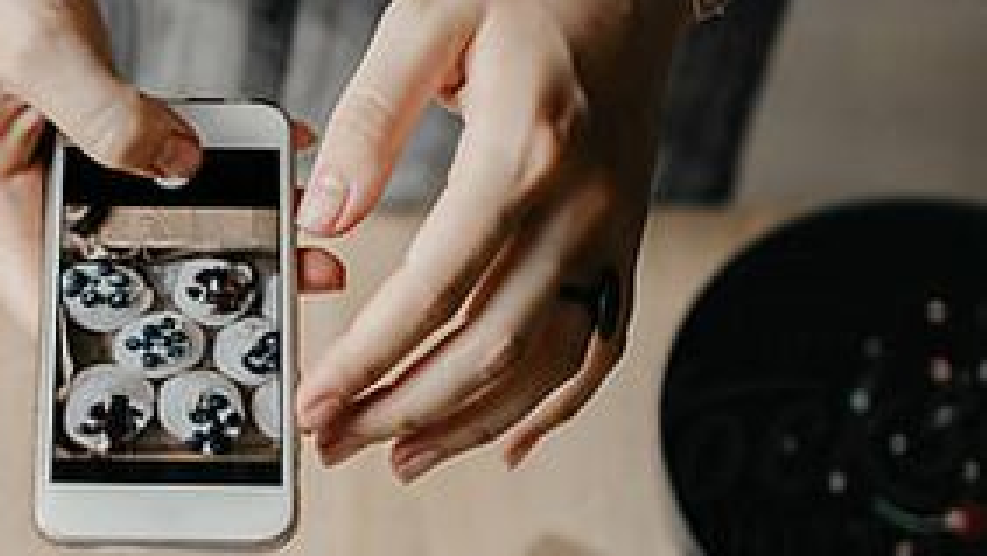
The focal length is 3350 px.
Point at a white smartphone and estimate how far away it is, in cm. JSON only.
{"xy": [173, 344], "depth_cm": 89.9}
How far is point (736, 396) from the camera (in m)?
1.234
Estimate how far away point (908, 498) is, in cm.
123.5
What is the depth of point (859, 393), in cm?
124.8
